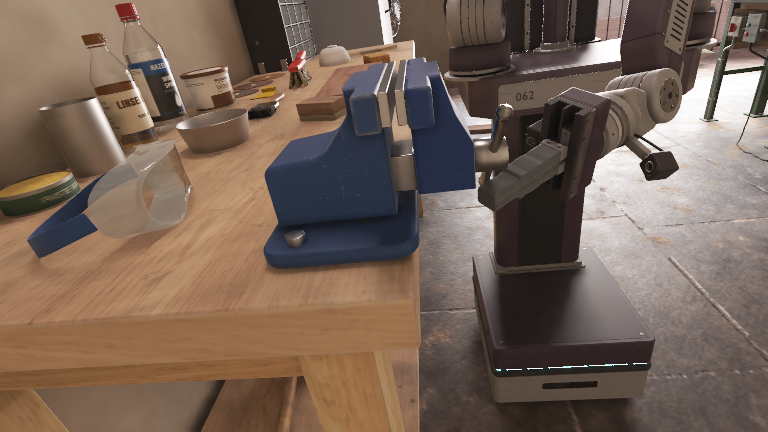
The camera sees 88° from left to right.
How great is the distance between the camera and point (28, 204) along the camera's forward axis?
1.700 feet

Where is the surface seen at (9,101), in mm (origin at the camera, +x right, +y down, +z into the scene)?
(-587, -179, 626)

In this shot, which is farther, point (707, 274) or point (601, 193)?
point (601, 193)

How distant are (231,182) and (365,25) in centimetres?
194.7

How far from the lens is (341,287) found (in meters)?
0.291

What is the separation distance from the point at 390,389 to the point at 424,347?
39.20 inches

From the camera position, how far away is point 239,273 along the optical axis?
32.8 cm

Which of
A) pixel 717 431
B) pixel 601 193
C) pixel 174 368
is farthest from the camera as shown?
pixel 601 193

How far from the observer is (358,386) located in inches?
14.51

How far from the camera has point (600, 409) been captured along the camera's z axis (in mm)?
1089

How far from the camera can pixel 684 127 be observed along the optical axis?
273.6 centimetres

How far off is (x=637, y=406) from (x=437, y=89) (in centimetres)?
118.9

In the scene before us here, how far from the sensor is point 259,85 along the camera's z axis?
1.259 meters

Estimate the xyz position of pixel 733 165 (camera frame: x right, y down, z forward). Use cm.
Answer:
(190.0, -27.5, 217.0)

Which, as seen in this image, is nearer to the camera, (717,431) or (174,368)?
(174,368)

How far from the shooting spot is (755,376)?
1.107m

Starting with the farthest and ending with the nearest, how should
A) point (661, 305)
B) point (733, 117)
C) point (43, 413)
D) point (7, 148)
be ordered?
1. point (733, 117)
2. point (661, 305)
3. point (7, 148)
4. point (43, 413)

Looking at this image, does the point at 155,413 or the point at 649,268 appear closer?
the point at 155,413

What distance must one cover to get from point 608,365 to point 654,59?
83.2 centimetres

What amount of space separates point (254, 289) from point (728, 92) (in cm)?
425.8

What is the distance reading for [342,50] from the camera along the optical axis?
1439 mm

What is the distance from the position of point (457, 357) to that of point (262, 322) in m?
1.145

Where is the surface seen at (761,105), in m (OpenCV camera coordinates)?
(2.531, -0.741, 2.677)
